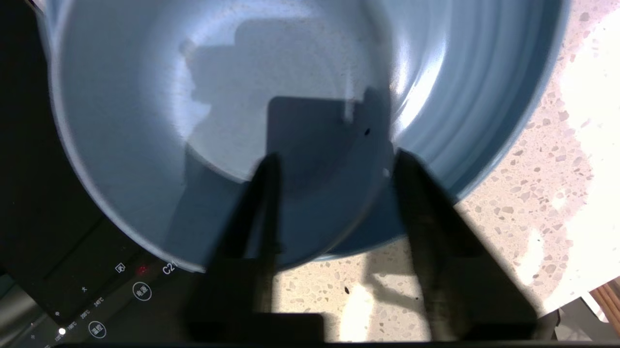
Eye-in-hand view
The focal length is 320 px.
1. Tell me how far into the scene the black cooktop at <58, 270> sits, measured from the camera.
Approx. 19.8 cm
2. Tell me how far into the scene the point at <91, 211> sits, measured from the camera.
Approx. 18.7 cm
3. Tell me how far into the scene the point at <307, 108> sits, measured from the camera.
Approx. 15.0 cm
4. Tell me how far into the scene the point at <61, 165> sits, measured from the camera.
Approx. 18.5 cm
